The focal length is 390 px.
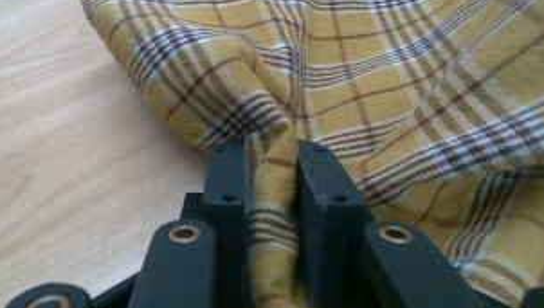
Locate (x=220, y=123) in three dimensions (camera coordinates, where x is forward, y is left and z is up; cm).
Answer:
(10.1, 1.4, 0.8)

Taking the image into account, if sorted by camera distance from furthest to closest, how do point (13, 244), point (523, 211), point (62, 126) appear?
point (62, 126)
point (13, 244)
point (523, 211)

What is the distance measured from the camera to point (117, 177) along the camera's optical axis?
0.122 meters

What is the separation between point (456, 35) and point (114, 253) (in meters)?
0.124

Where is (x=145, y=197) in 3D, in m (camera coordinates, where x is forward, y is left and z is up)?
(0.118, 0.040, -0.013)

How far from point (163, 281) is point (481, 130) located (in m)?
0.076

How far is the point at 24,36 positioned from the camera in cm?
15.5

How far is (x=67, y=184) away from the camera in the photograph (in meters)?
0.121

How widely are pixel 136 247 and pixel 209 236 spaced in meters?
0.052

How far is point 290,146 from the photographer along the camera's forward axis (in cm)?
9.8

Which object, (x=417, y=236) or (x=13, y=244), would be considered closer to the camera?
(x=417, y=236)

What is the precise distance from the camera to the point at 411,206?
0.312 feet

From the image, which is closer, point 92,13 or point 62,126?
point 92,13

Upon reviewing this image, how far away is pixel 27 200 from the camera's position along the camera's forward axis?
4.65 inches

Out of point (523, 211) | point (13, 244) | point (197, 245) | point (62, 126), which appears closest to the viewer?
point (197, 245)

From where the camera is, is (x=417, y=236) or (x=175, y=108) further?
(x=175, y=108)

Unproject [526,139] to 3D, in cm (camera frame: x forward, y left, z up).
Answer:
(8.7, -5.3, 0.3)

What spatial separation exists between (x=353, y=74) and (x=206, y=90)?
0.175 feet

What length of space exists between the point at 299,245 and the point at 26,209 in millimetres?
89

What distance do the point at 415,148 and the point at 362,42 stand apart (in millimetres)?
54

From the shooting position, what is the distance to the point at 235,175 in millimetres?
85

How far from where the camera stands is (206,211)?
75mm

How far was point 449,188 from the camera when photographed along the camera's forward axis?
3.66 inches
